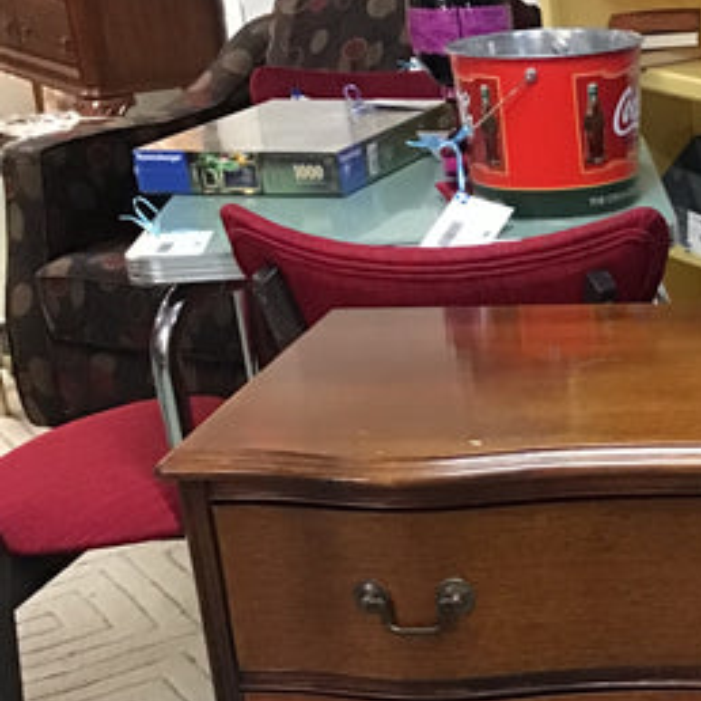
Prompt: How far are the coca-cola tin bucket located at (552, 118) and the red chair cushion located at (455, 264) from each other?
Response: 0.35 m

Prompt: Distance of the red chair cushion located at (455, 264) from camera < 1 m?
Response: No

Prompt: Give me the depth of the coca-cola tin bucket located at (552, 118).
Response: 3.01 m

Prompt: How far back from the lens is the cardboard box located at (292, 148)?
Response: 3.14 m

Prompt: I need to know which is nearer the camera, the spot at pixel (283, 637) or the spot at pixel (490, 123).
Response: The spot at pixel (283, 637)

